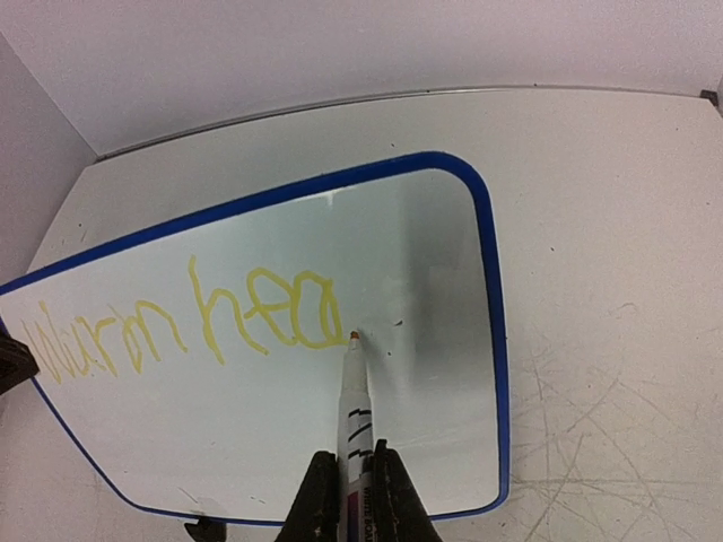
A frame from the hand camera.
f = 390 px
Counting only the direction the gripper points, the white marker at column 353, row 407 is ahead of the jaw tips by 1.7 centimeters.
